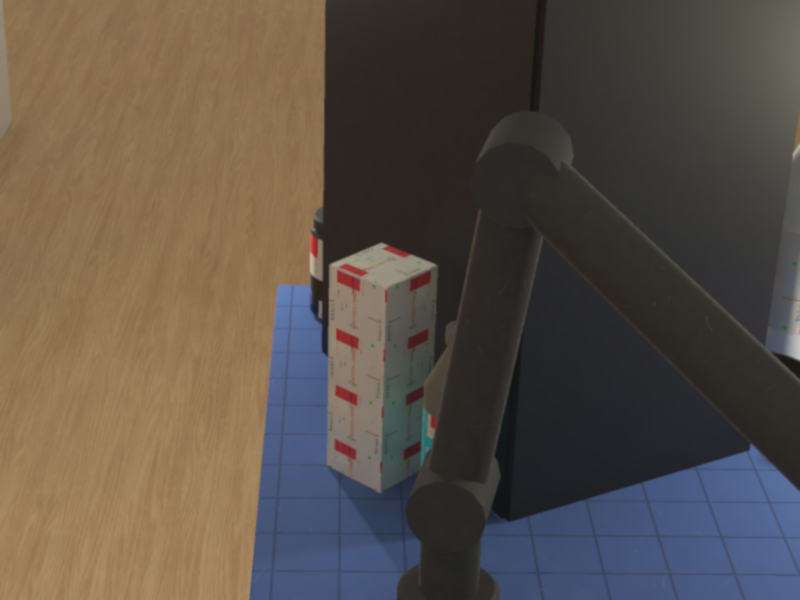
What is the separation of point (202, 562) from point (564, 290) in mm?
1241

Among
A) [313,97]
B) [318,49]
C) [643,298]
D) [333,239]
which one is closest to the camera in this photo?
[643,298]

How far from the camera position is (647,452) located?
4.753 ft

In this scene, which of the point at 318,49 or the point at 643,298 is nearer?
the point at 643,298

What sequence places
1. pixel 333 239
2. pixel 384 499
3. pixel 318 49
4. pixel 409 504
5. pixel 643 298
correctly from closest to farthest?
1. pixel 643 298
2. pixel 409 504
3. pixel 384 499
4. pixel 333 239
5. pixel 318 49

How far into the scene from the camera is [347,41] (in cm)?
148.6

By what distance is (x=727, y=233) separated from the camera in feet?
4.551

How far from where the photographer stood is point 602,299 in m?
1.345

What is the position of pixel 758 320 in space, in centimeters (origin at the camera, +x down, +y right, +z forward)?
(1.9, 32.4, 145.1)

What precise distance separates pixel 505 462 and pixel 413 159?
0.910ft

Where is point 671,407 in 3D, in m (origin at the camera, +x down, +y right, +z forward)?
(0.096, 0.243, 1.441)

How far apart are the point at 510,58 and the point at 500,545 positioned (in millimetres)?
413

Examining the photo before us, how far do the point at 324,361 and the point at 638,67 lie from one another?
530mm

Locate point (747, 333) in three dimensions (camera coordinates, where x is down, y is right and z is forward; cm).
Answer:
(2.0, 21.0, 97.2)

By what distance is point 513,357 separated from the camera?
45.16 inches

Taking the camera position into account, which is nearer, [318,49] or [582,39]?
[582,39]

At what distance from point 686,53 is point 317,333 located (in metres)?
0.579

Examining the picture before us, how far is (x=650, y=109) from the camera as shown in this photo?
1.288 m

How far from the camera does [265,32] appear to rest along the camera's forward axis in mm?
4888

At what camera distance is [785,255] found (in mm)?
1624

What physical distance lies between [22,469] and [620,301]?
1.809 metres

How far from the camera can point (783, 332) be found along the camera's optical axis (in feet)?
5.433

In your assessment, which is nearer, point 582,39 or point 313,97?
point 582,39
